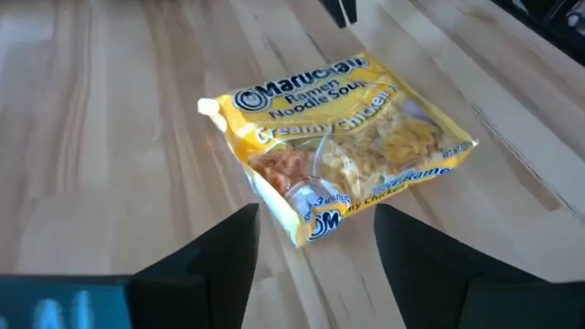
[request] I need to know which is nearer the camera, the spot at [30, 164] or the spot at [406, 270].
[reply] The spot at [406, 270] is the nearer one.
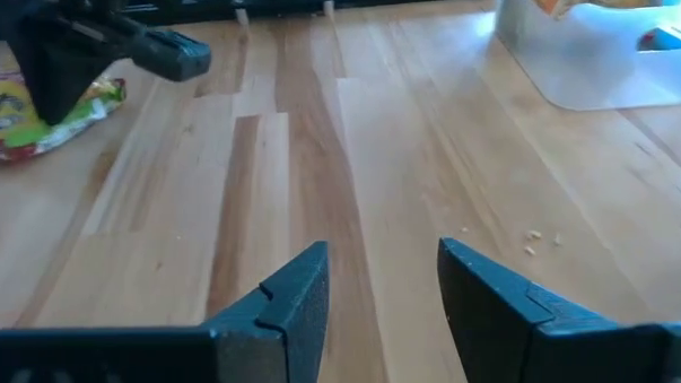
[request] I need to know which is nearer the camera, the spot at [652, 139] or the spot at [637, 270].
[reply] The spot at [637, 270] is the nearer one.
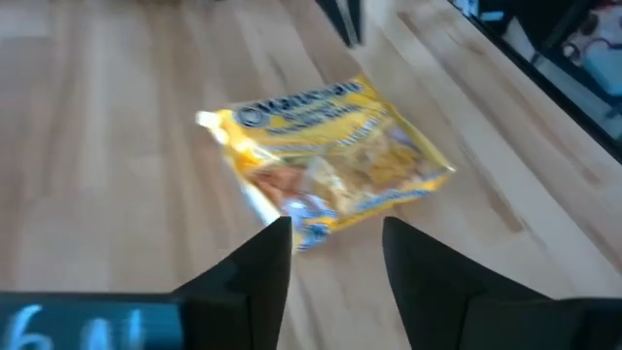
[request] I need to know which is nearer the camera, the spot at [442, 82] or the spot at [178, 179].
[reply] The spot at [178, 179] is the nearer one.
